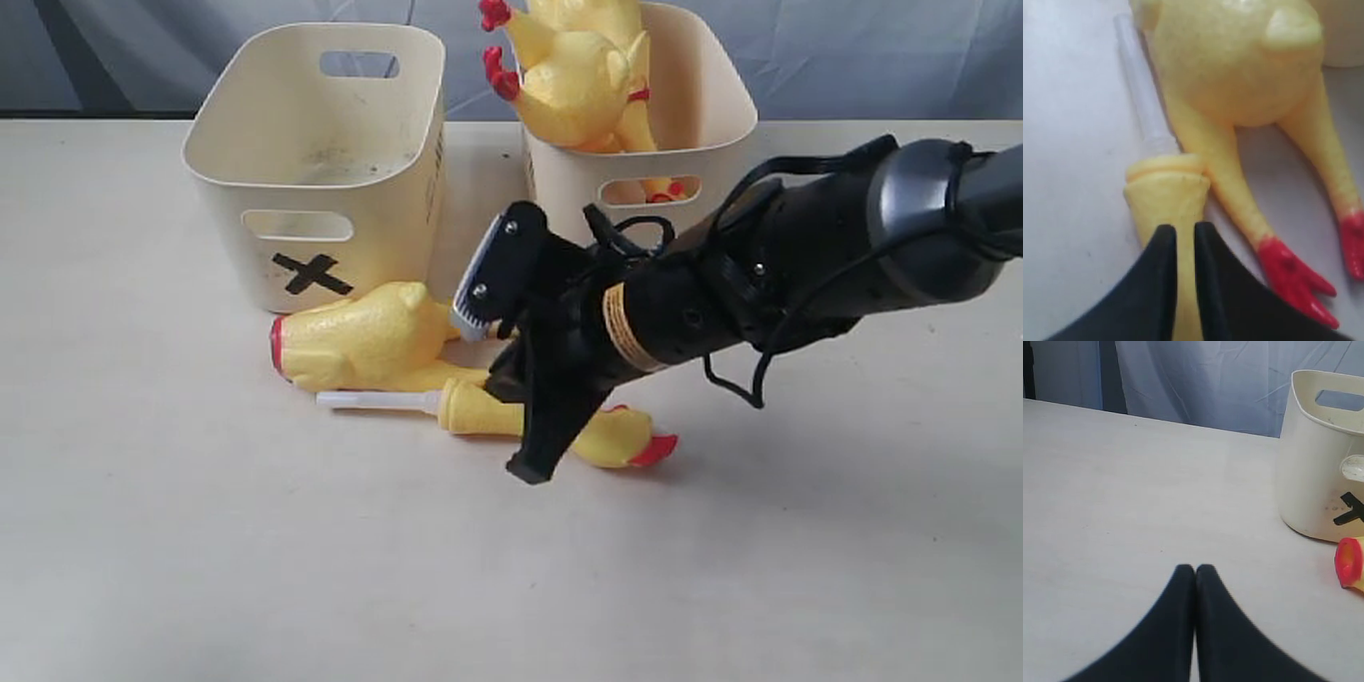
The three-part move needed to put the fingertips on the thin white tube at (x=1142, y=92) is 0.023m left, 0.037m up and 0.101m forward.
